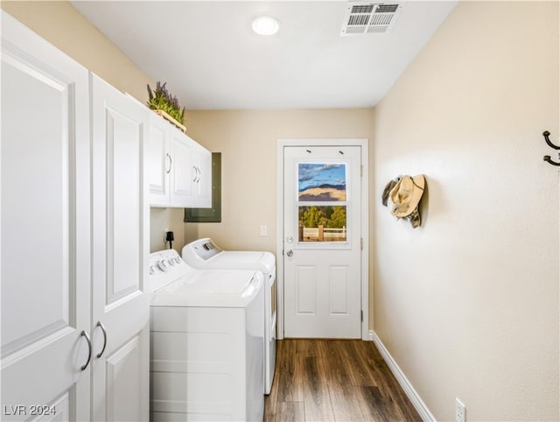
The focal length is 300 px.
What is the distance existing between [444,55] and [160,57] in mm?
1813

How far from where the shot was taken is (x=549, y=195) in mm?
1004

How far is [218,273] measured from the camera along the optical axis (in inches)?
83.4

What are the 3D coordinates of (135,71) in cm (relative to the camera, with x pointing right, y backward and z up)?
(-107, -219, 103)

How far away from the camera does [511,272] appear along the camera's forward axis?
3.85 ft

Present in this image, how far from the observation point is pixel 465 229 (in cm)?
148

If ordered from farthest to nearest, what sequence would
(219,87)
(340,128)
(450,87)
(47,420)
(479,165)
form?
(340,128)
(219,87)
(450,87)
(479,165)
(47,420)

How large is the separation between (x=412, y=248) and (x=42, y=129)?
2138mm

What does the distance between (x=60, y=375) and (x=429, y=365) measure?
6.32 ft

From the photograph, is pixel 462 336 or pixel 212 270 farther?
pixel 212 270

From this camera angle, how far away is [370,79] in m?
2.42

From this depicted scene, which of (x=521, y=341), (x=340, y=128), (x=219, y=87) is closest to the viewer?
(x=521, y=341)

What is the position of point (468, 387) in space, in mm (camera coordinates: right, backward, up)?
(928, -1458, -867)

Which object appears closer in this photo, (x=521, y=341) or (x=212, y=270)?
(x=521, y=341)

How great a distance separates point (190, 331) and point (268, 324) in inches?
33.4

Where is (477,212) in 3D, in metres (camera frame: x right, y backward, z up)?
(0.92, -1.39, -0.01)

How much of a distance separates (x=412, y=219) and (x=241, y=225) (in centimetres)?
174

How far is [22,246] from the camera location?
77cm

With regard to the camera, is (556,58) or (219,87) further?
(219,87)

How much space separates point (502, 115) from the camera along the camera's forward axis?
48.2 inches

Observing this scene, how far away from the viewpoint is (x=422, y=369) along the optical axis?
77.1 inches

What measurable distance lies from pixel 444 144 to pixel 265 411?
2069 millimetres

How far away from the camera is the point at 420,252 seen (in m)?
2.00
